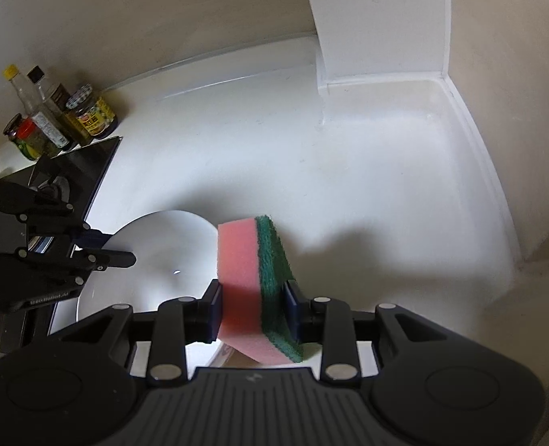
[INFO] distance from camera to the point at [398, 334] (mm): 71
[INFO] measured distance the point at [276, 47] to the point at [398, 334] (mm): 448
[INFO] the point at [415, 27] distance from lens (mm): 235
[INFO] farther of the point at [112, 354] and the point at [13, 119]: point at [13, 119]
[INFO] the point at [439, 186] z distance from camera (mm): 275
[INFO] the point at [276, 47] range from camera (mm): 407
